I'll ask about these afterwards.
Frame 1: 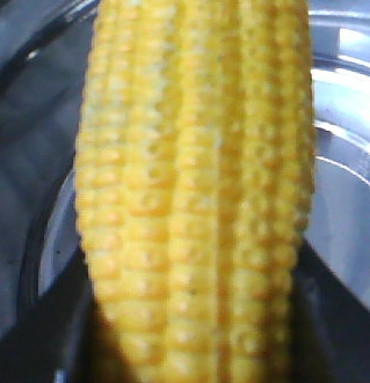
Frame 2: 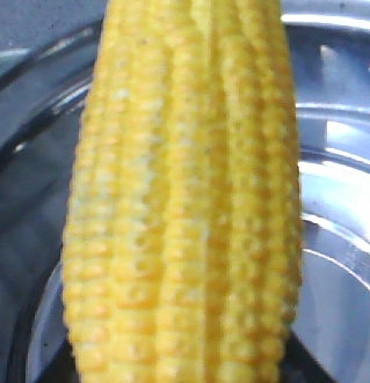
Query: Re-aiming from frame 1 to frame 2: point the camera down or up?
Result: up
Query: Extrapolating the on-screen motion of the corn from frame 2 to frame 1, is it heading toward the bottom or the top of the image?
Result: the top
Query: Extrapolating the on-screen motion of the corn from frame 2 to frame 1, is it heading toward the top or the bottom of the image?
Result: the top
